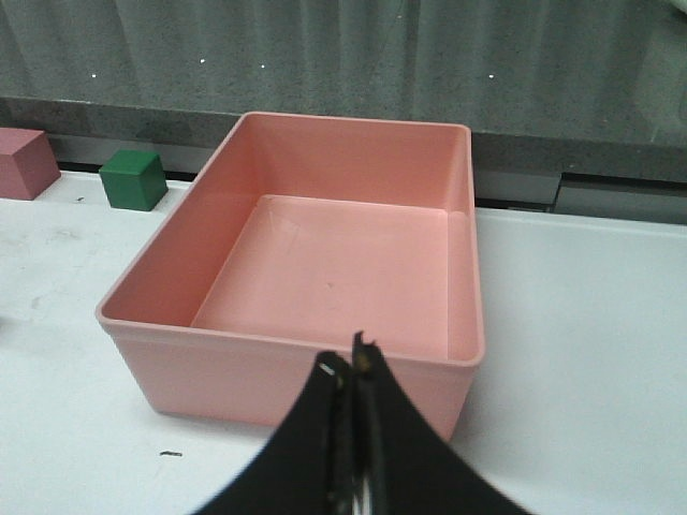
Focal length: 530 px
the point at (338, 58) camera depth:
72 cm.
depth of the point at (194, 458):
36 cm.
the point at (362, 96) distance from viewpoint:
62 cm.
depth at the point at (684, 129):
55 cm.
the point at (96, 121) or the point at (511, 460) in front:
The point at (511, 460).
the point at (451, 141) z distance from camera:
55 cm.
